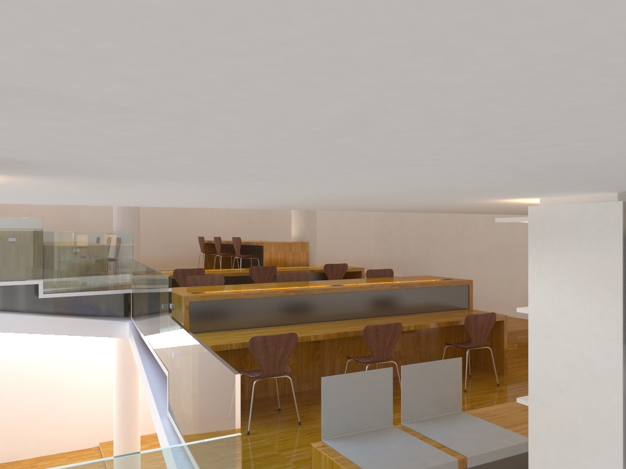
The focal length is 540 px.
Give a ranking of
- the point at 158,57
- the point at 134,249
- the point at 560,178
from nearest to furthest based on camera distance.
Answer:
the point at 158,57 < the point at 560,178 < the point at 134,249

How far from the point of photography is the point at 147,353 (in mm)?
5968

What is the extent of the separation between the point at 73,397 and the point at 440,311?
7800 mm

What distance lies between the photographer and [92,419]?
10.5m

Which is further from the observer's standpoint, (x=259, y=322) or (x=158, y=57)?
(x=259, y=322)

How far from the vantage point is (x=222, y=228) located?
11681mm

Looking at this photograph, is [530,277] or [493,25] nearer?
[493,25]

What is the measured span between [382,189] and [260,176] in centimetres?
46

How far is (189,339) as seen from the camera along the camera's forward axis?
141 inches

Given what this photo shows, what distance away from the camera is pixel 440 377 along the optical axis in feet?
10.6

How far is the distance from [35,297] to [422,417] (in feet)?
18.3

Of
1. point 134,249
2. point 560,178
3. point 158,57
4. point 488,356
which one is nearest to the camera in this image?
point 158,57

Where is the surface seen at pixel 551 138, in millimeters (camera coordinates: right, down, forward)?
(313, -126, 711)

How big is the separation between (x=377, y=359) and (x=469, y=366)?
4.64ft

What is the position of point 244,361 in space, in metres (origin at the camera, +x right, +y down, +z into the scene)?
(-0.59, 1.08, 4.64)

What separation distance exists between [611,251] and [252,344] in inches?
106

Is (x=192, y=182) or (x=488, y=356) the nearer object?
(x=192, y=182)

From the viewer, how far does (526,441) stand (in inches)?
111

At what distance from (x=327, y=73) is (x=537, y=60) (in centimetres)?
15

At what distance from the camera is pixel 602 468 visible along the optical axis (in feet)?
5.52

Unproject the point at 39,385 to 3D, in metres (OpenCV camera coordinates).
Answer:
(-5.06, 2.80, 10.02)

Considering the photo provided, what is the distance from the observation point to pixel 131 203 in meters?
2.17

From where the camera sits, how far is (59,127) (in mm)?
632
